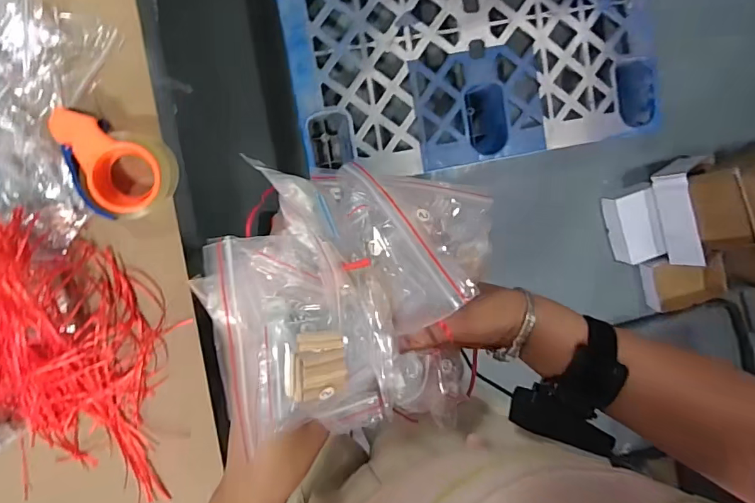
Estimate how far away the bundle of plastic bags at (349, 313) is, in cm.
29.3
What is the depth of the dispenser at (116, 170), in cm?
55.3
